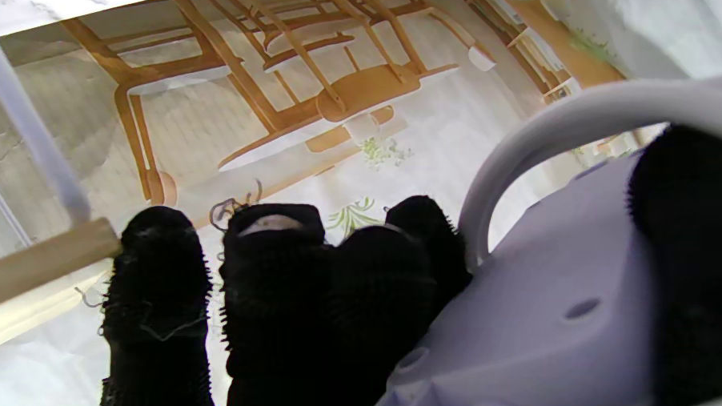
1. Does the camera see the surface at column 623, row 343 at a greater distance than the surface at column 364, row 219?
no
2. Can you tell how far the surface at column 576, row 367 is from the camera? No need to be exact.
approximately 58 mm
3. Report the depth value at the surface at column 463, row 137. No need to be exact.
approximately 683 mm
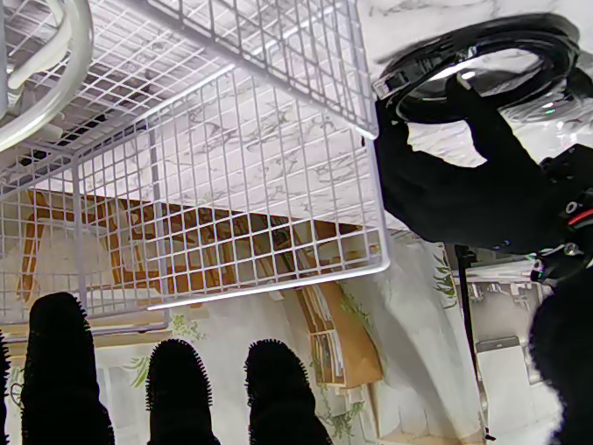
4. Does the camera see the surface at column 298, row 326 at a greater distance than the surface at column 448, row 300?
no
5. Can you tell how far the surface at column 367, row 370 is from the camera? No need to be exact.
approximately 1204 mm
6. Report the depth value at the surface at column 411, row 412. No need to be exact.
approximately 1291 mm
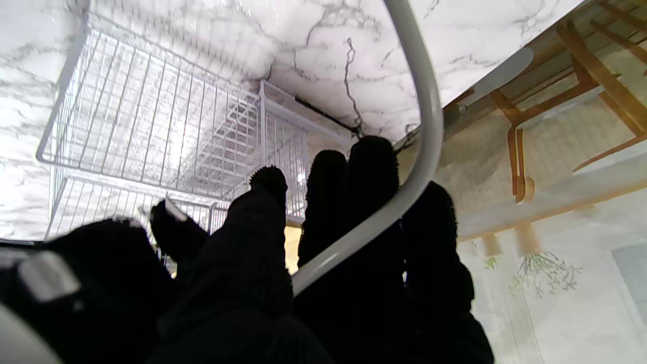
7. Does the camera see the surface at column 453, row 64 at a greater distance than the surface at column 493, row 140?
no
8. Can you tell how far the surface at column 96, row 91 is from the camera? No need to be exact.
approximately 316 mm
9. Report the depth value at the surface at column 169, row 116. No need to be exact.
approximately 366 mm
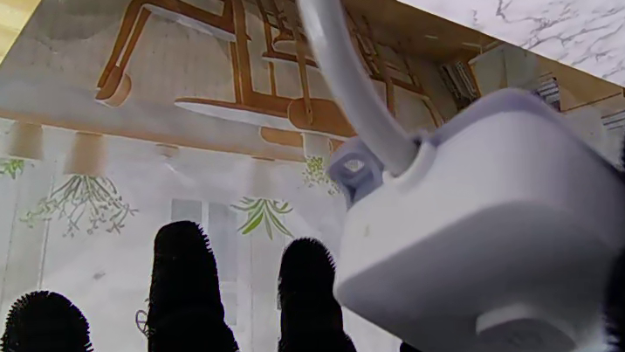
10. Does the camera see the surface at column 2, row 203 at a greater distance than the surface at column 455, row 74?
no
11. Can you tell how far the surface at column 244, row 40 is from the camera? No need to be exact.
approximately 677 mm
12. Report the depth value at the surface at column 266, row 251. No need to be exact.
approximately 600 mm
